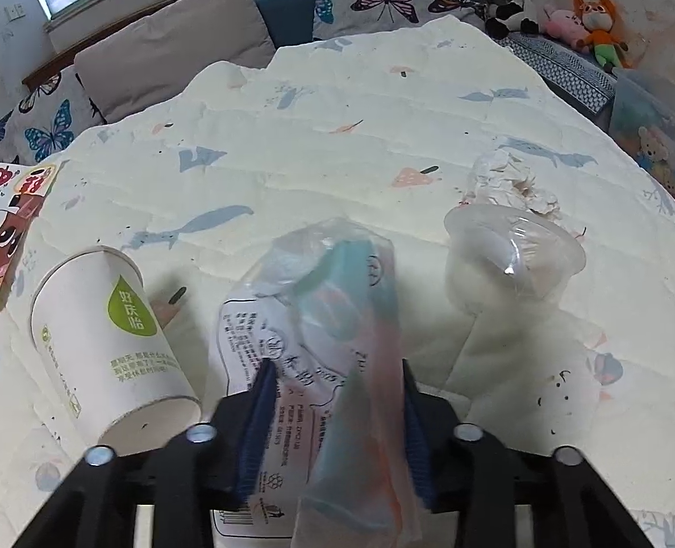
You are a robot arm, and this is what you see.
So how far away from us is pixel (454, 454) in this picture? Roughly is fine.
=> 3 in
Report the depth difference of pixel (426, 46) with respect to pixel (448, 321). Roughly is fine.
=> 9 in
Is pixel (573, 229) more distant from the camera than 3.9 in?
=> yep
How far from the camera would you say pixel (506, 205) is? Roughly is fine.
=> 5 in
